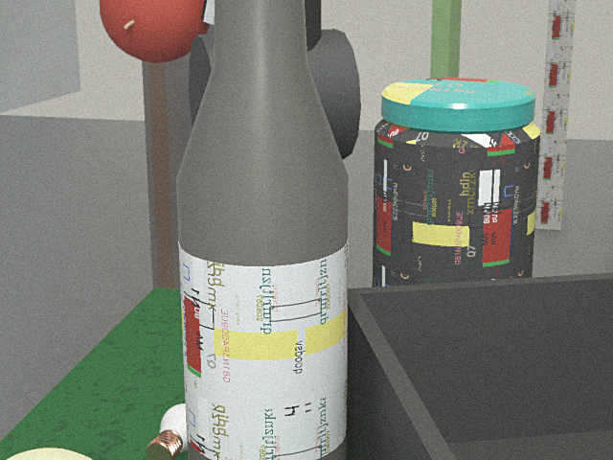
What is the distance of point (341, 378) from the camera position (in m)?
0.398

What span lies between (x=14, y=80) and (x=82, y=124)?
0.578 m

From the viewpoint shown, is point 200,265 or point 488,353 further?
point 488,353

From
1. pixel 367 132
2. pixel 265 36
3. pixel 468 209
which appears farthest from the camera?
pixel 367 132

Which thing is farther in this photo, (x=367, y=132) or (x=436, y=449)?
(x=367, y=132)

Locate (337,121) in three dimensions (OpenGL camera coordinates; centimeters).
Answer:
(1.3, 4.5, -45.4)

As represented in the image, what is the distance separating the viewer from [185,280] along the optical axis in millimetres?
385

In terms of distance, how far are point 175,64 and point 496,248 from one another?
169.1 cm

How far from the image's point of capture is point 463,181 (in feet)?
1.741

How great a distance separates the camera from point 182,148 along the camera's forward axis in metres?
2.214

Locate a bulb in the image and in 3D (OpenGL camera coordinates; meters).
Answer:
(170,435), at (-0.057, -0.086, -0.464)

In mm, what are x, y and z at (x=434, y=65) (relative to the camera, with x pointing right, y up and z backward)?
(421, 541, -3645)

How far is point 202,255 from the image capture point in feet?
1.223

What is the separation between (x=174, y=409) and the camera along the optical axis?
477 millimetres

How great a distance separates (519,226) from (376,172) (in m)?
0.077

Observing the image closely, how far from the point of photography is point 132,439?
1.618ft

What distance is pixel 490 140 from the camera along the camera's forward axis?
52.9 centimetres

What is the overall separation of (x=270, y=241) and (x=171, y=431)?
138 mm
